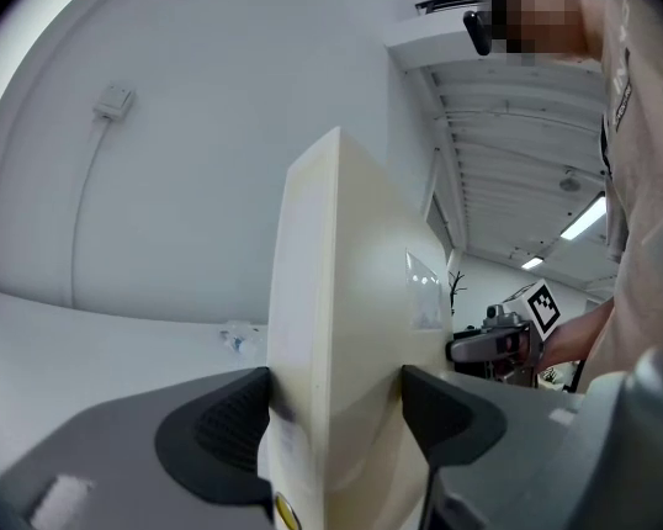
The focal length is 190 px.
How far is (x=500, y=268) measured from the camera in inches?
158.68

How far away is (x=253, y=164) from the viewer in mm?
529

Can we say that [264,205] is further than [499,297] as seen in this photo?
No

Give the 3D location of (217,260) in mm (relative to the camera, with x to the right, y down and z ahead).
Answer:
(-342, -17, 519)

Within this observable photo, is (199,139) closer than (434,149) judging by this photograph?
Yes

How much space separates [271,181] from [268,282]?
348mm

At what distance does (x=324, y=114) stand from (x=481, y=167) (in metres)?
2.195

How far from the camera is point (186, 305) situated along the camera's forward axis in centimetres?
47.0

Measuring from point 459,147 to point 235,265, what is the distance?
2397mm

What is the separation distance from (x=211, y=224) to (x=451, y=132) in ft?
7.316

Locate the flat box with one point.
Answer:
[335,375]

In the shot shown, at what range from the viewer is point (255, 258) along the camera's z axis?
60.7 cm

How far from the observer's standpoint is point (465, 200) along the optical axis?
2.590 metres

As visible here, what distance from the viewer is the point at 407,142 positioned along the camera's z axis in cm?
114.5

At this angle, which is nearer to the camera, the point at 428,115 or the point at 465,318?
the point at 428,115

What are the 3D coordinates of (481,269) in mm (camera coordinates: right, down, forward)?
(4238, 53, 4354)

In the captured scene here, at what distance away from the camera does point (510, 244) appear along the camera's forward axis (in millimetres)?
3192

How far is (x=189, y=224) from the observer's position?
0.445 metres
